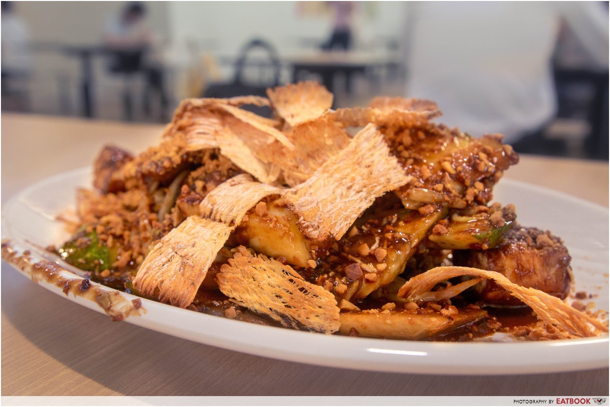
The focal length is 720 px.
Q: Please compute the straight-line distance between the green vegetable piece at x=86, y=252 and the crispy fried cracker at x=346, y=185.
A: approximately 4.5 in
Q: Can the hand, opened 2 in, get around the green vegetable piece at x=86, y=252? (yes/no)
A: yes
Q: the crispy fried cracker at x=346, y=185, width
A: approximately 0.8 in
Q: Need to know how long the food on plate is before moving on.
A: approximately 6.8 in
